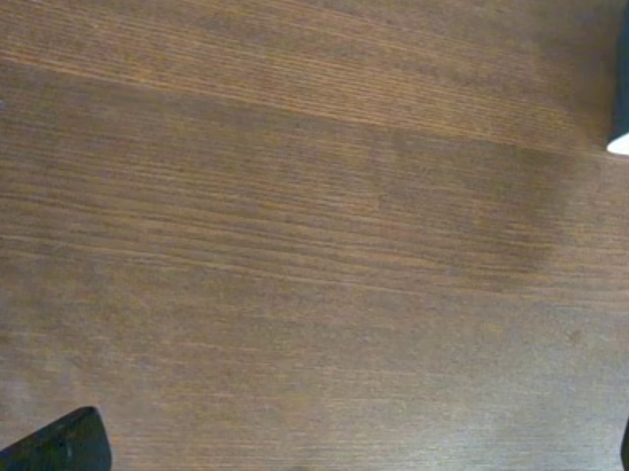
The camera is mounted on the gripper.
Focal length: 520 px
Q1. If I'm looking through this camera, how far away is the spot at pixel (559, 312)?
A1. 0.345 m.

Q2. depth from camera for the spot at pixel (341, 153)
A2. 0.331 m.

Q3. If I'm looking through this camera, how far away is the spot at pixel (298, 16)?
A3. 0.327 m.

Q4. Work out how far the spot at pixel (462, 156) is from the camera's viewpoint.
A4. 0.337 m.

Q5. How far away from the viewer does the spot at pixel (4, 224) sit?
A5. 0.315 m.

